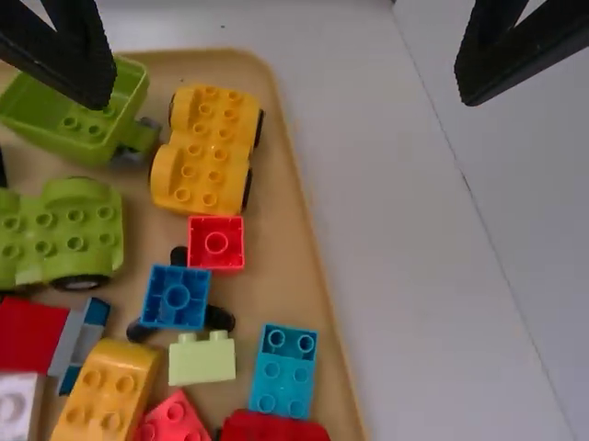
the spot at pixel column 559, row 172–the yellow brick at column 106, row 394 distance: 28.0 cm
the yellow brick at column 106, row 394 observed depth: 17.3 cm
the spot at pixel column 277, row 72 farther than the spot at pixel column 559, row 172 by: 8.6 cm
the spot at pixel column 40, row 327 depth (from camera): 18.2 cm
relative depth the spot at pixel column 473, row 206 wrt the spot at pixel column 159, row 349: 8.3 cm
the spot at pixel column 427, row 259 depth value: 26.1 cm
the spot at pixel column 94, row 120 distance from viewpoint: 21.7 cm
